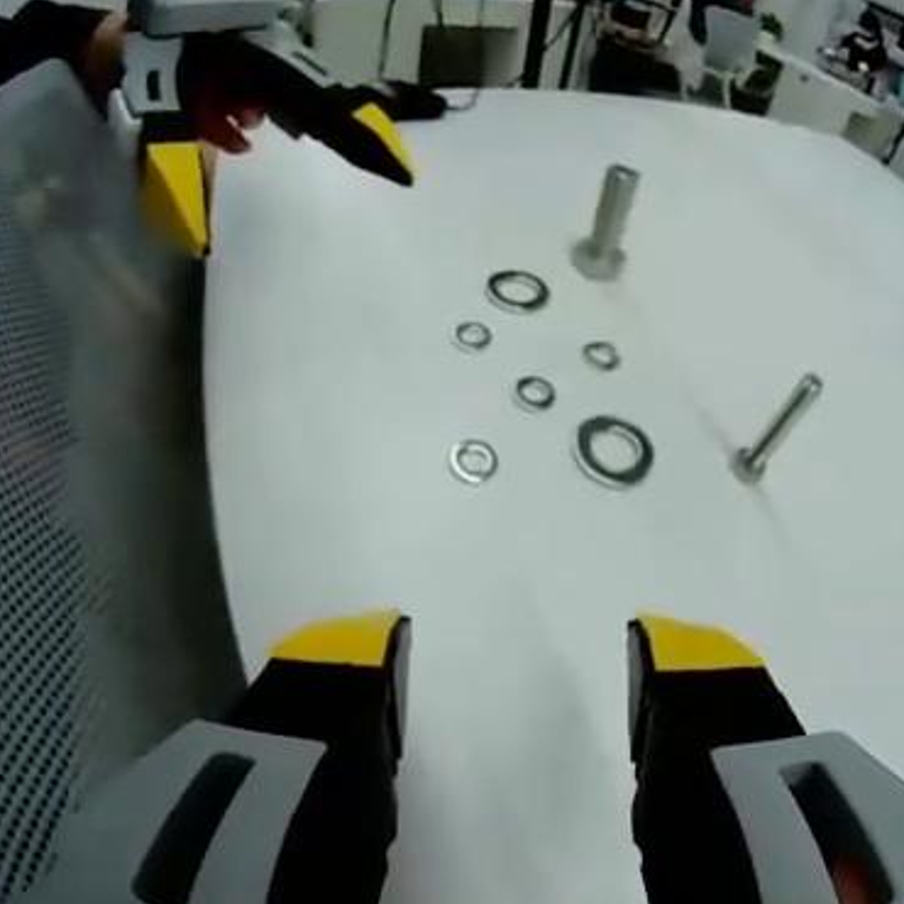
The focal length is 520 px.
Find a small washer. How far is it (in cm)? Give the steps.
Pixel: (519, 291)
Edge pixels: (487, 290), (548, 290)
Size in the image = 548 - 487 = 61 px
Real size: about 3.4 cm
Distance = focal length * real size / size in the image = 520 * 3.4 / 61 = 29.0 cm
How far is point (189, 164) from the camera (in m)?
0.156
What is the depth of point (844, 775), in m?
0.042
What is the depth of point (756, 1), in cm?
280.3
